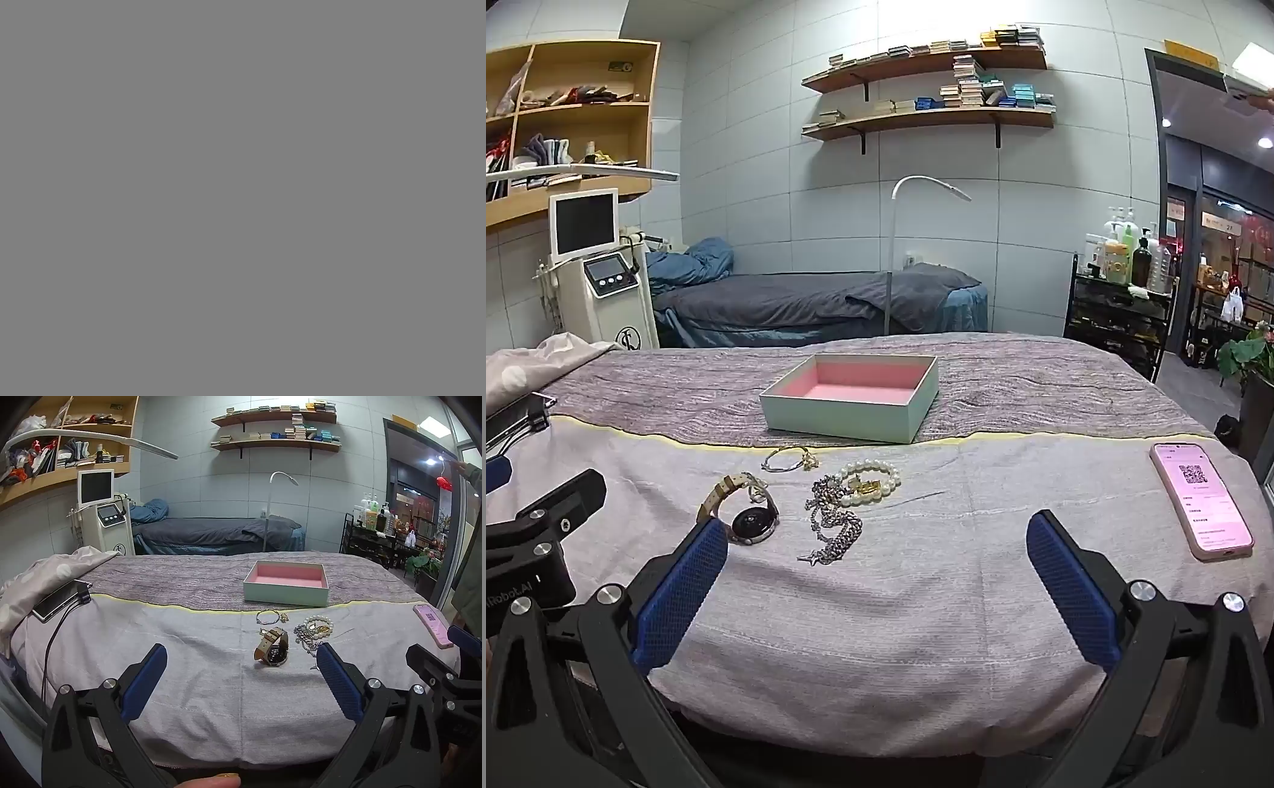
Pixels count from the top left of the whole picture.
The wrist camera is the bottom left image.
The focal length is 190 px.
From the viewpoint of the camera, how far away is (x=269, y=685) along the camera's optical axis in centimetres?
23.4

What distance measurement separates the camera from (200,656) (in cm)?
28.5

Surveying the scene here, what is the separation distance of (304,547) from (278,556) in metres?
0.800

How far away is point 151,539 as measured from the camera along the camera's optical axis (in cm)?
142.7

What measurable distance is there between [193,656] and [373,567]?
0.705 m

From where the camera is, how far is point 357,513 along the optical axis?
1.044 metres

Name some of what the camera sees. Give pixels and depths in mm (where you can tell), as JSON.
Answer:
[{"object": "thin bangle", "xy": [266, 617]}, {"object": "pink phone", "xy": [431, 626]}, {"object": "silver chain", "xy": [306, 640]}, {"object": "pale box", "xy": [285, 593], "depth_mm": 407}, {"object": "spotted quilt", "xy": [36, 580]}, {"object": "wristwatch", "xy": [272, 647]}]

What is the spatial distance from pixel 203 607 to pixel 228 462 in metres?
1.770

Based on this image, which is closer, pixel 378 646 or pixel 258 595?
pixel 378 646

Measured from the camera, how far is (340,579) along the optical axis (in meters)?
0.494

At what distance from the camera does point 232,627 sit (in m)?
0.358

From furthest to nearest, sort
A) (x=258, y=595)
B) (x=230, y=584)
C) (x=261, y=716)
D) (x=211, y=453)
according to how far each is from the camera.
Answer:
1. (x=211, y=453)
2. (x=230, y=584)
3. (x=258, y=595)
4. (x=261, y=716)

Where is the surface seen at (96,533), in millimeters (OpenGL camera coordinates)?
(-933, 367, -889)

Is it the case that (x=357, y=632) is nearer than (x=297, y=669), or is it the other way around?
(x=297, y=669)

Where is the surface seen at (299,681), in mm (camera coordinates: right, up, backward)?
(85, -130, -232)

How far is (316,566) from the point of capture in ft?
1.625

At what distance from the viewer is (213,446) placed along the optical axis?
1382 mm

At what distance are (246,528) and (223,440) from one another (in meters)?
1.075
